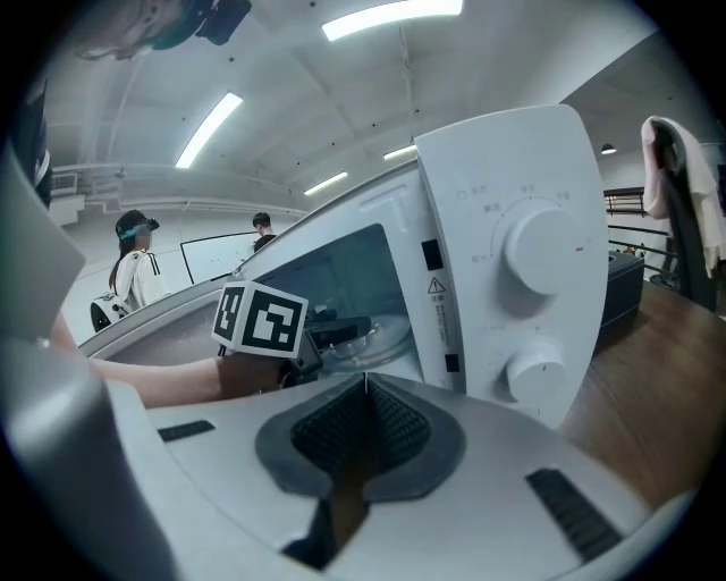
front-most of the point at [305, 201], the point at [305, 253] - the point at [305, 253]
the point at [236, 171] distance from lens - 2.98 m
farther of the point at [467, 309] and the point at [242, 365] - the point at [242, 365]
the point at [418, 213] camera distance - 0.12 m
